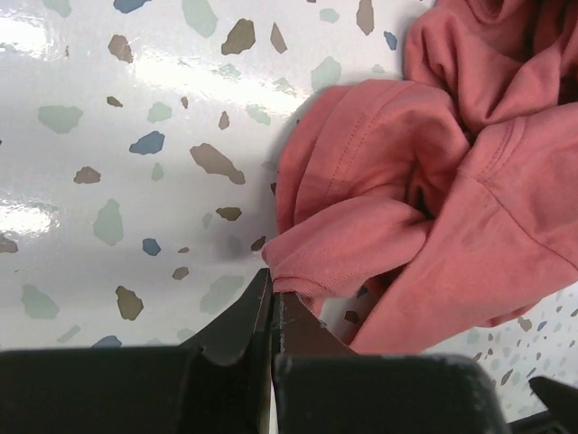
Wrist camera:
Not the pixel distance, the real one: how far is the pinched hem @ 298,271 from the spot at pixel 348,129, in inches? Straight line: 3.1 in.
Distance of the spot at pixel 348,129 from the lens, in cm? Estimated at 16.6 cm.
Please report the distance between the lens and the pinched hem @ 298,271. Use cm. 12.4 cm from the camera.
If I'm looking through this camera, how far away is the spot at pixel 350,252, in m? Estimated at 0.134 m.
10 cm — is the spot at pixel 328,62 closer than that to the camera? No.
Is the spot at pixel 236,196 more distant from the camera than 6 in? Yes.
